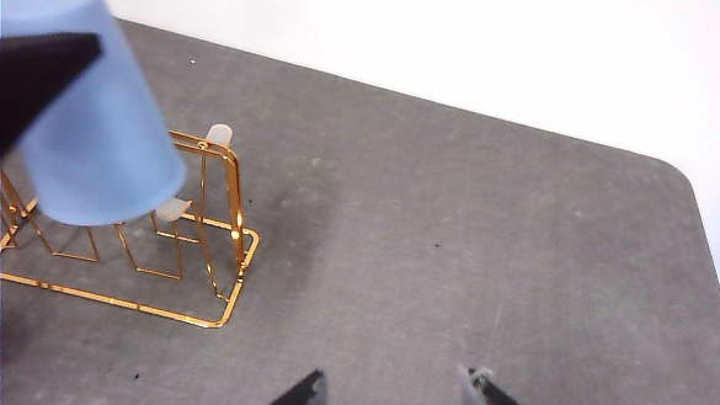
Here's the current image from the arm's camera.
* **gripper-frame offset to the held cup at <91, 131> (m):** left by 0.121, up by 0.047, forward by 0.108
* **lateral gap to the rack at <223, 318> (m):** left by 0.172
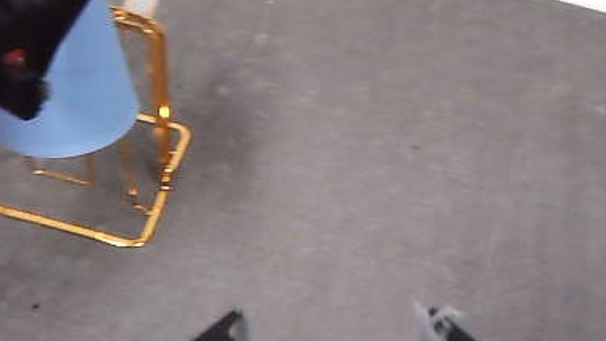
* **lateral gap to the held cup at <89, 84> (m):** left by 0.140
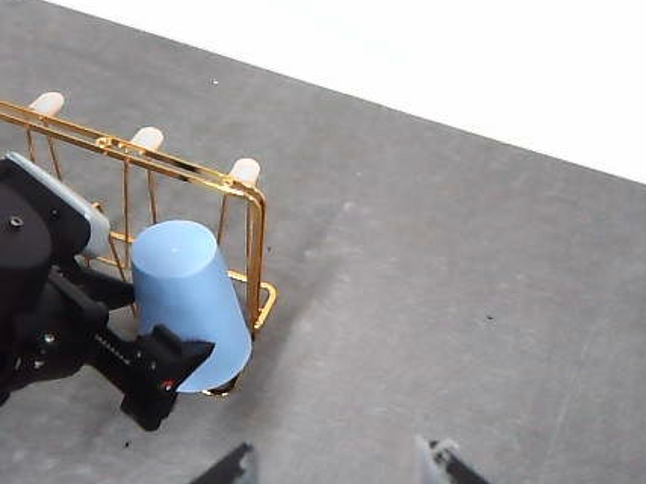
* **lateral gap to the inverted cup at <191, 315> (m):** left by 0.105
